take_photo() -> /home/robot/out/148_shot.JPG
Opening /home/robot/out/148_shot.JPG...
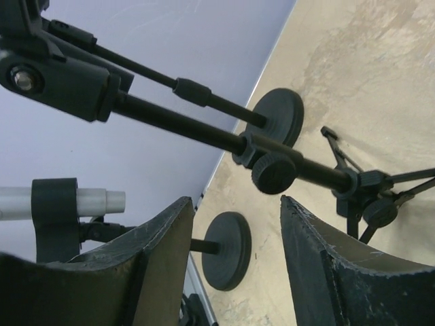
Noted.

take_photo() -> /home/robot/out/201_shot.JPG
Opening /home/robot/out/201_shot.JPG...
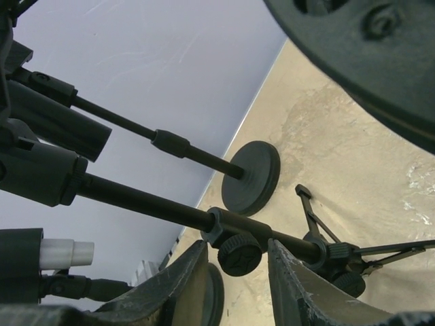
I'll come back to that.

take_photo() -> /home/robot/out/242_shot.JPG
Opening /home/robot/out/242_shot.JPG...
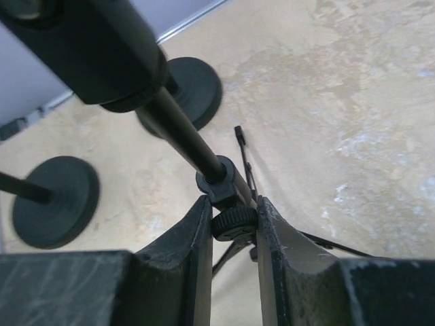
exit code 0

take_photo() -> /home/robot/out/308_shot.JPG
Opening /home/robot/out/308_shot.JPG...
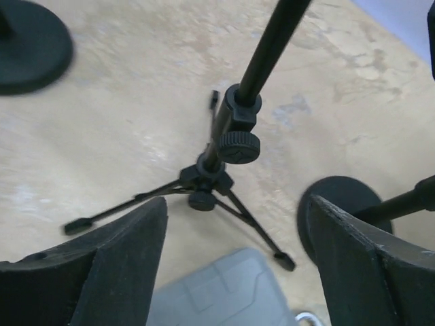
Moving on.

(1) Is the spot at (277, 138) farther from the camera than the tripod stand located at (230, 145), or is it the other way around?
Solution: The spot at (277, 138)
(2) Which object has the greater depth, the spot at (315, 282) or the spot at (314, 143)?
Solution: The spot at (314, 143)
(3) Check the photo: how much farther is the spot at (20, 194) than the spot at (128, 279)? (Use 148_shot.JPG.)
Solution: About 23.4 cm
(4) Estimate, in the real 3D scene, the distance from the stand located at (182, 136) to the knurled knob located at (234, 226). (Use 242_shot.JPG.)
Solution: About 4.8 cm
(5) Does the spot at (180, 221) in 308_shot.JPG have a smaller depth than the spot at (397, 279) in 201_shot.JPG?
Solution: No
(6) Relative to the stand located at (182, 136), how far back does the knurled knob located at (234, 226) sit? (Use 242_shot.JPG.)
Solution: About 2.8 cm
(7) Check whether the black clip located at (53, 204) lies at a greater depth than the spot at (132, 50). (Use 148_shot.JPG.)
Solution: No
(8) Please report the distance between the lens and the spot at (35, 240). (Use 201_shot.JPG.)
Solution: About 30.9 cm
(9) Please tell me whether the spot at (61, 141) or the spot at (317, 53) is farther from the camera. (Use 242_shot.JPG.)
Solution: The spot at (61, 141)
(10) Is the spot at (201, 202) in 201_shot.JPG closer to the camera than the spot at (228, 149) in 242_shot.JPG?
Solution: No
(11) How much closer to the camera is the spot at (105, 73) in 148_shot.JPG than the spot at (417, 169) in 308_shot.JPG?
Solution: 23.7 cm
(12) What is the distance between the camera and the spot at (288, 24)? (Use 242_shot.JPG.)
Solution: About 36.3 cm
